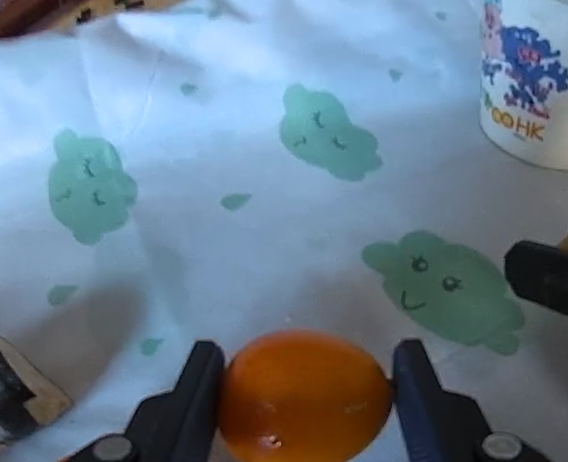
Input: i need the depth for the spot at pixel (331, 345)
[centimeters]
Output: ~11.1 cm
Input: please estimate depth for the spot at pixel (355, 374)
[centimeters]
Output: ~10.6 cm
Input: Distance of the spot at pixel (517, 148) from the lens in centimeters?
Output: ~23.3 cm
